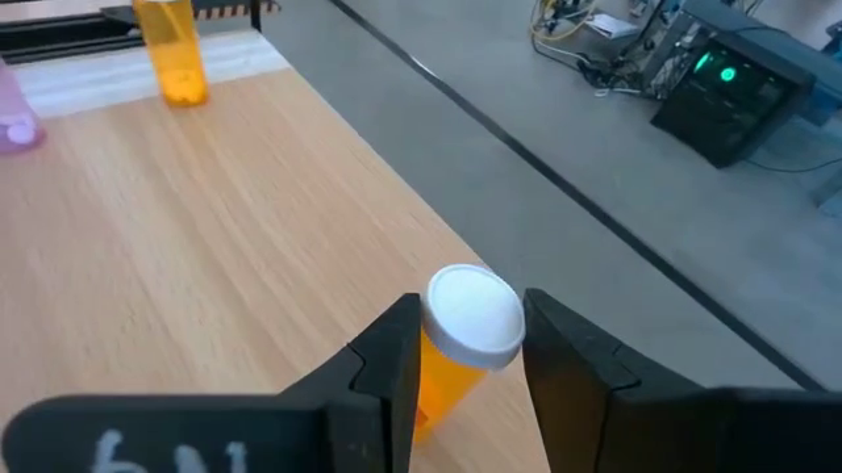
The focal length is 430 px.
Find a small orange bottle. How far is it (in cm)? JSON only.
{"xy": [186, 92], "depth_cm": 21.7}
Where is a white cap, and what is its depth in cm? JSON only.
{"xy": [475, 326], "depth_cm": 10.2}
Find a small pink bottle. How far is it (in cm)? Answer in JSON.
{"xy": [21, 130], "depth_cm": 17.8}
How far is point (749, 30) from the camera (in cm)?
210.5
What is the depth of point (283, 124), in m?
0.227
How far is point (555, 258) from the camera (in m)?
1.591
